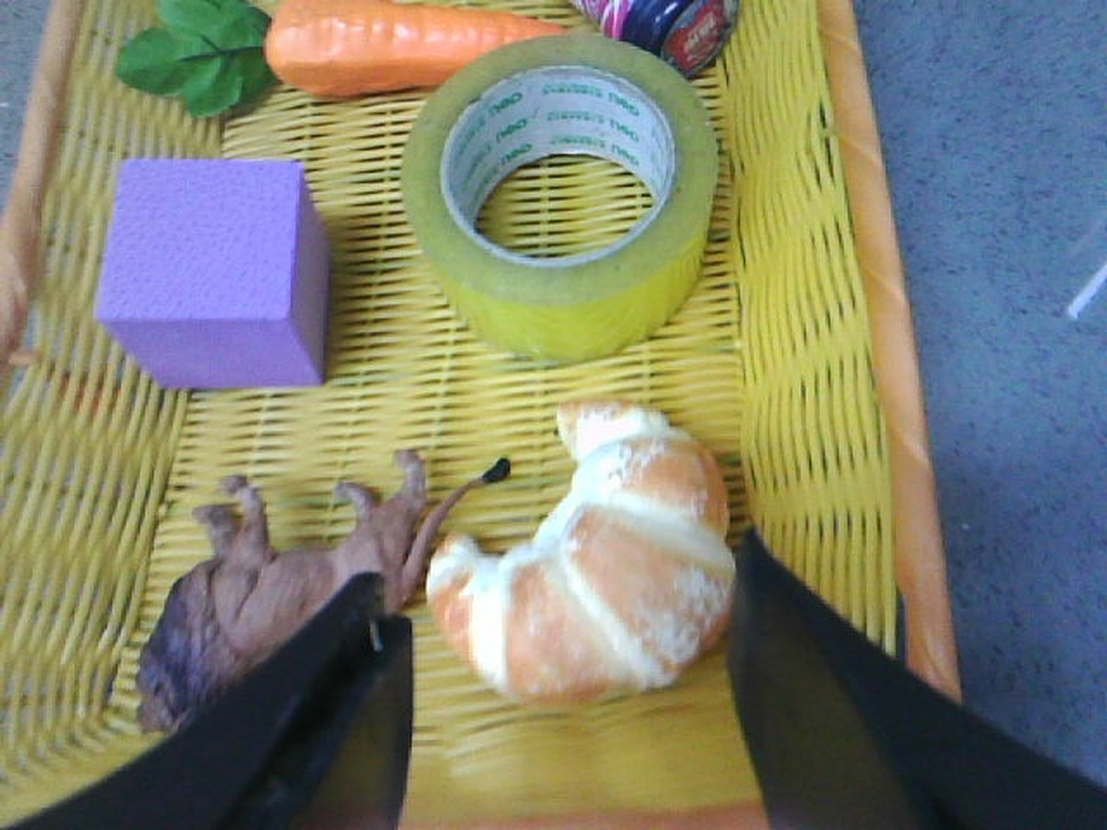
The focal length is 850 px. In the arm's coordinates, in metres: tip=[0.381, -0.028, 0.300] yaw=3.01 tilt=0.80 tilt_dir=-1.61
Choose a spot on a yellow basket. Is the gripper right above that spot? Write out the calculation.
Yellow basket: pixel (786, 367)
Going straight down, the gripper lands at: (621, 719)
Error right in the image ~ 0.062 m
Error up in the image ~ 0.109 m
Image right, in the arm's axes = (cos(yaw), sin(yaw)) = (cos(3.01), sin(3.01)) = (-0.991, 0.131)
Image up, in the arm's axes = (-sin(yaw), cos(yaw)) = (-0.131, -0.991)
Move = error right * image right + error up * image up = 0.062 * (-0.991, 0.131) + 0.109 * (-0.131, -0.991) = (-0.076, -0.100) m
Target = tip + move = (0.381, -0.028) + (-0.076, -0.100) = (0.305, -0.128) m
Length of the move = sqrt((-0.076)**2 + (-0.100)**2) = 0.126 m
Lined up (within 0.02 m)? 0.126 >= 0.02, so no
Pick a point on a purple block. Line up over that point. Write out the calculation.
Purple block: pixel (217, 258)
Going straight down, the gripper lands at: (621, 719)
Error right in the image ~ -0.121 m
Error up in the image ~ 0.140 m
Image right, in the arm's axes = (cos(yaw), sin(yaw)) = (cos(3.01), sin(3.01)) = (-0.991, 0.131)
Image up, in the arm's axes = (-sin(yaw), cos(yaw)) = (-0.131, -0.991)
Move = error right * image right + error up * image up = -0.121 * (-0.991, 0.131) + 0.140 * (-0.131, -0.991) = (0.102, -0.155) m
Target = tip + move = (0.381, -0.028) + (0.102, -0.155) = (0.483, -0.183) m
Length of the move = sqrt(0.102**2 + (-0.155)**2) = 0.186 m
Lined up to begin with (within 0.02 m)? 0.186 >= 0.02, so no
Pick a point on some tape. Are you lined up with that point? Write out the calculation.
Tape: pixel (528, 102)
Going straight down, the gripper lands at: (621, 719)
Error right in the image ~ -0.022 m
Error up in the image ~ 0.217 m
Image right, in the arm's axes = (cos(yaw), sin(yaw)) = (cos(3.01), sin(3.01)) = (-0.991, 0.131)
Image up, in the arm's axes = (-sin(yaw), cos(yaw)) = (-0.131, -0.991)
Move = error right * image right + error up * image up = -0.022 * (-0.991, 0.131) + 0.217 * (-0.131, -0.991) = (-0.007, -0.218) m
Target = tip + move = (0.381, -0.028) + (-0.007, -0.218) = (0.374, -0.246) m
Length of the move = sqrt((-0.007)**2 + (-0.218)**2) = 0.218 m
Lined up (within 0.02 m)? 0.218 >= 0.02, so no
